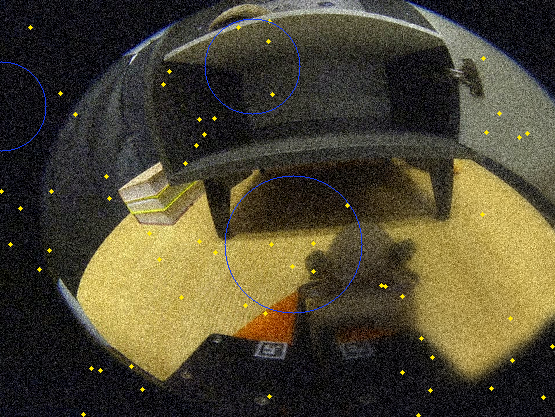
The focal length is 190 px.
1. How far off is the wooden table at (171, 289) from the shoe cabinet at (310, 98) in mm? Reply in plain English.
The straight-line distance between the shoe cabinet at (310, 98) and the wooden table at (171, 289) is 450mm.
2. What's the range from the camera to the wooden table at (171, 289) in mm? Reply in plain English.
The depth of the wooden table at (171, 289) is 196mm.
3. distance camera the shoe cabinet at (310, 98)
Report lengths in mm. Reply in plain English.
From the lens, the shoe cabinet at (310, 98) is about 333mm away.
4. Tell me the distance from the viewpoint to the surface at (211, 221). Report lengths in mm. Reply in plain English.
The surface at (211, 221) lies at roughly 302mm from the camera.
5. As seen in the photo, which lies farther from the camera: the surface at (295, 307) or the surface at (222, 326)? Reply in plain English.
Of the surface at (295, 307) and the surface at (222, 326), the one farther from the camera is the surface at (222, 326).
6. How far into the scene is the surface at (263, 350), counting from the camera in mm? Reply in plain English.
The estimated depth of the surface at (263, 350) from the camera is 61mm.
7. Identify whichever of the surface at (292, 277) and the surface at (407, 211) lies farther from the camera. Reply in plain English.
Out of the surface at (292, 277) and the surface at (407, 211), the one further from the camera is the surface at (407, 211).
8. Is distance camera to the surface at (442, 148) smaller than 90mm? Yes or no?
No.
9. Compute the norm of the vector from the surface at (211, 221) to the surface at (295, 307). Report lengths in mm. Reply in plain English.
A straight line from the surface at (211, 221) to the surface at (295, 307) would be 231mm long.
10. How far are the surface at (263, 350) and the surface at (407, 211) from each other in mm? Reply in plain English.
The real-world distance between the surface at (263, 350) and the surface at (407, 211) is approximately 258mm.
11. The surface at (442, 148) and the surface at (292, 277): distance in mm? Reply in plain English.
Going straight from the surface at (442, 148) to the surface at (292, 277) covers 218mm.
